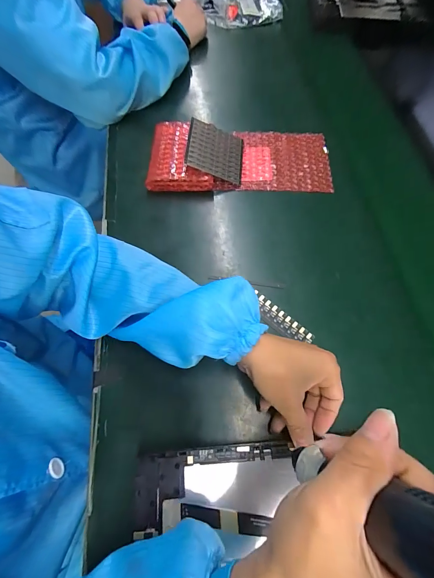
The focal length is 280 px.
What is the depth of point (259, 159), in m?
0.429
